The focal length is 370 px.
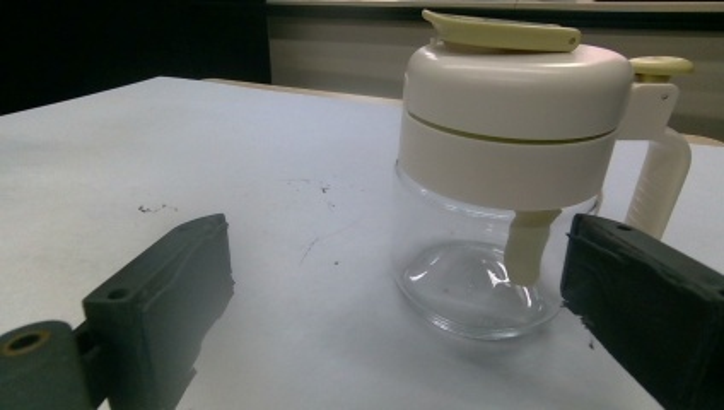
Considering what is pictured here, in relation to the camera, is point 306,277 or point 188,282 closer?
point 188,282

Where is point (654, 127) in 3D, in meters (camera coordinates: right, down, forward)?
(0.109, -0.029, 0.137)

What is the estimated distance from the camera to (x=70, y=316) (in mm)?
177

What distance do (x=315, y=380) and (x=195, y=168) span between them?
9.31 inches

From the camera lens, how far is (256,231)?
0.780ft

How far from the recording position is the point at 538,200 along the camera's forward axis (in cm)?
12.5

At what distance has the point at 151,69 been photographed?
37.98 inches

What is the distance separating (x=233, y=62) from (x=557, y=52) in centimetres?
128.8

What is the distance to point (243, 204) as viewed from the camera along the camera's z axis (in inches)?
10.54

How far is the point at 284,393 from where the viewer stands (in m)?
0.143

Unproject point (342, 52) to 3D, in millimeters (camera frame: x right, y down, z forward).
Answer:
(-85, -680, 1653)

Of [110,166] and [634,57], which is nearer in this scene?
[110,166]

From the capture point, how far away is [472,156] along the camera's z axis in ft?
0.404

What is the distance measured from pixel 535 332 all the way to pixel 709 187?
8.96 inches

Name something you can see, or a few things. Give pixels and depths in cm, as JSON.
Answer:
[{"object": "jar", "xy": [502, 180], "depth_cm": 12.3}]

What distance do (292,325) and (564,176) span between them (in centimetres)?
12.8

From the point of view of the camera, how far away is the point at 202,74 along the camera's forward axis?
112.6 centimetres

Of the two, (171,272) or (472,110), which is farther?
(472,110)
